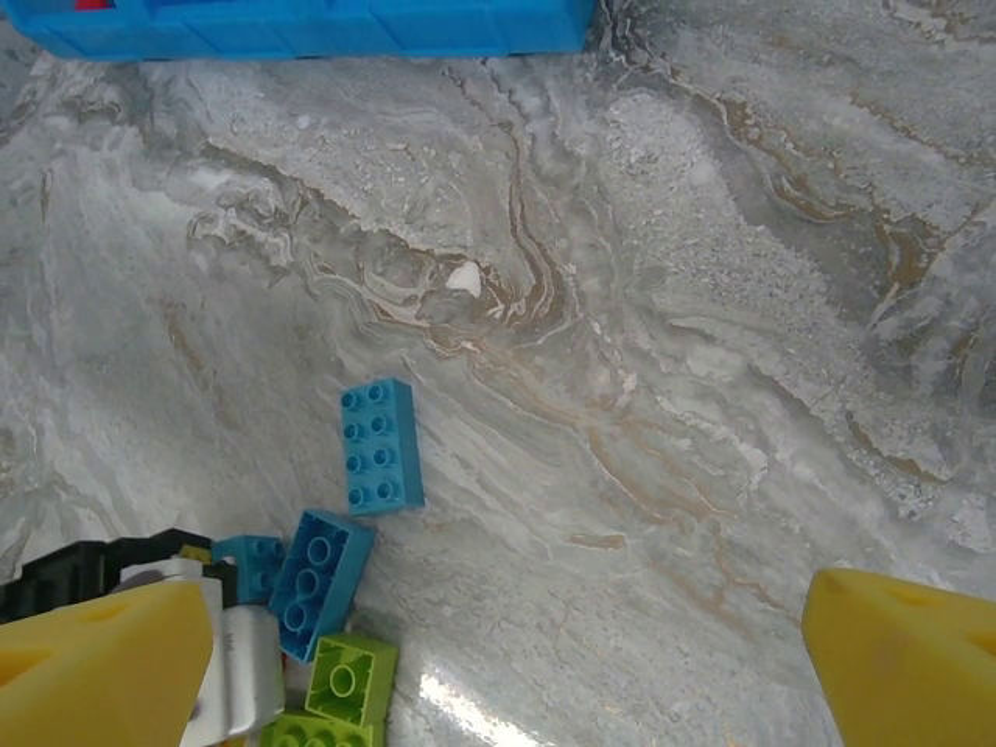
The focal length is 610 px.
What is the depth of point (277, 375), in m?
0.355
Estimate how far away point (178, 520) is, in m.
0.358
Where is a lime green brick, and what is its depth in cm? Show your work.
Location: (354, 665)
Edges: (314, 670), (391, 688)
Span in the image = √((391 − 314)² + (688 − 670)²) = 79 px
True span ≈ 3.6 cm
Distance = focal length × true span / span in the image = 610 × 3.6 / 79 = 27.8 cm
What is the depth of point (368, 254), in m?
0.352
